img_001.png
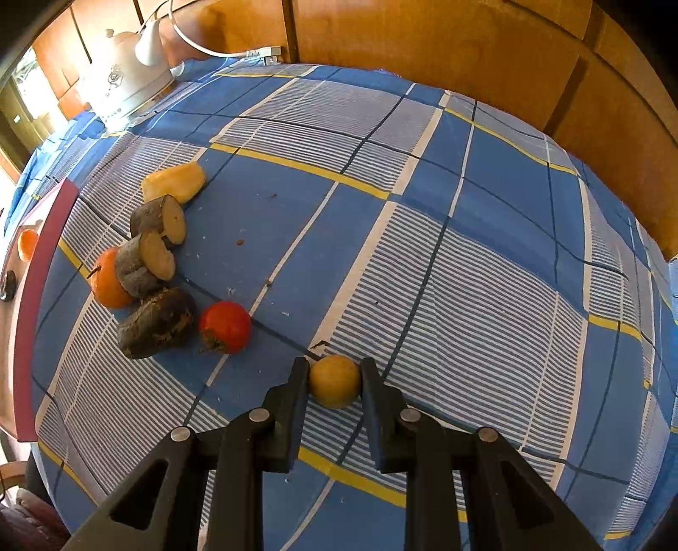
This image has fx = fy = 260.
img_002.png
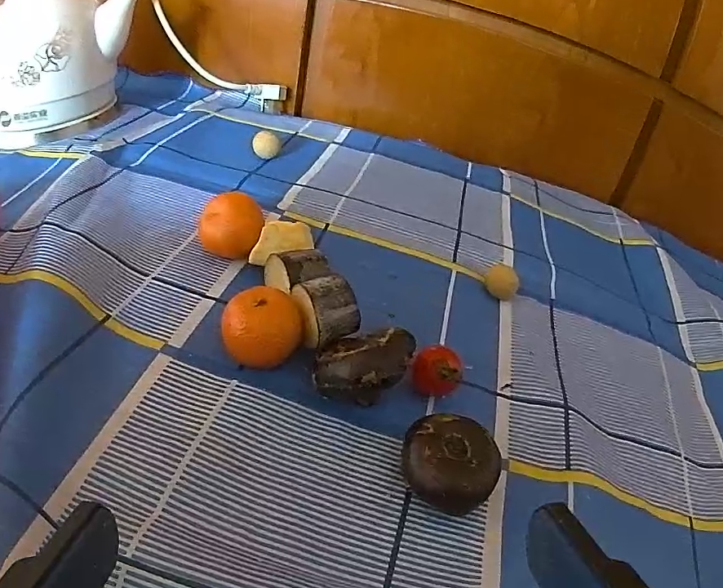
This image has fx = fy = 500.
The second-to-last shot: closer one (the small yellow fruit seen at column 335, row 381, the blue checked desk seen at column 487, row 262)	The small yellow fruit.
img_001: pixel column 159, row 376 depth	12.0 cm.
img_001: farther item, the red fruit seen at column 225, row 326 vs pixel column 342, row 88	Pixel column 342, row 88.
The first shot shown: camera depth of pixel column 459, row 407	11.2 cm.
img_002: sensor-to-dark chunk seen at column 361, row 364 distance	21.6 cm.
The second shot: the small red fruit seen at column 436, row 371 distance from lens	24.2 cm.
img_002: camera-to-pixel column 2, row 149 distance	38.8 cm.
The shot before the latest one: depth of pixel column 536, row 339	12.2 cm.
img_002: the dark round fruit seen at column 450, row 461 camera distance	19.6 cm.
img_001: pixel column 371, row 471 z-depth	10.1 cm.
